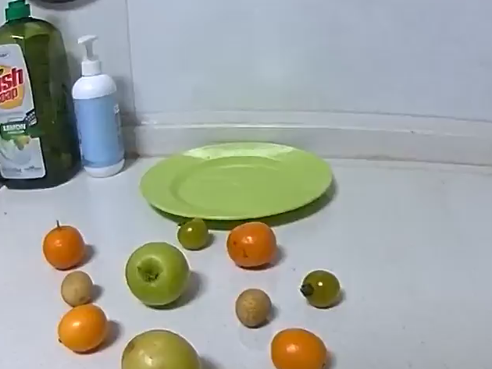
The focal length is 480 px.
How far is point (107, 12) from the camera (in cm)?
57.0
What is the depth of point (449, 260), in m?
0.434
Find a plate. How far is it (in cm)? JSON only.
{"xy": [223, 179], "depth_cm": 57.3}
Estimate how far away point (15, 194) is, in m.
0.559
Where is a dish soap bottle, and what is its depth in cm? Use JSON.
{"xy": [24, 67], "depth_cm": 48.8}
